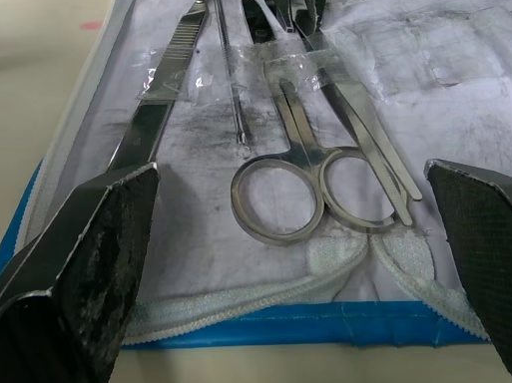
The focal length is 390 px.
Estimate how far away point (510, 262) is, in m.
0.07
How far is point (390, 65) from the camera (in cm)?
12.5
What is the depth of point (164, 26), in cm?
14.4
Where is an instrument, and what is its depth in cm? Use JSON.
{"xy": [306, 159], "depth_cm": 10.3}
